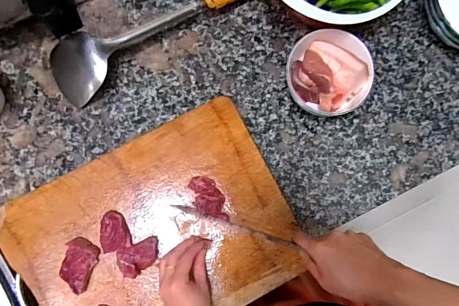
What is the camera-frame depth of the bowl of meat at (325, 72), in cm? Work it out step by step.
Opposite edges: (329, 28), (329, 116)
True size across the line of sight ≈ 13.5 cm
Size in the image = 116 - 28 = 88 px
Focal length ≈ 340 px
Depth = focal length * true size / size in the image = 340 * 13.5 / 88 = 52.2 cm
